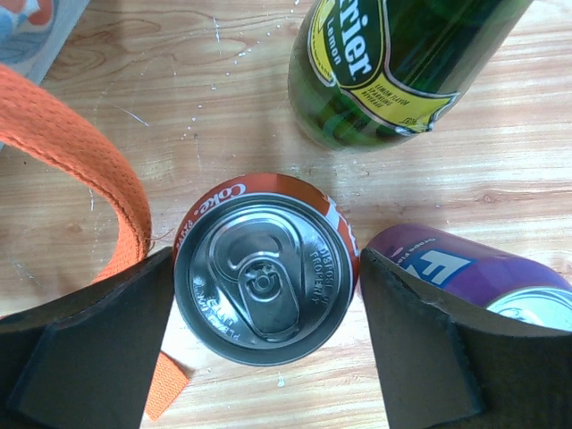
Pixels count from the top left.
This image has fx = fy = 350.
Looking at this photo, which side of the bottle located at (380, 67) holds the purple-sided aluminium drink can located at (515, 286), right or left?

right

If I crop a thin strip at a time from the right side, which of the purple-sided aluminium drink can located at (515, 286) or the bottle located at (380, 67) stays in the picture longer?

the bottle

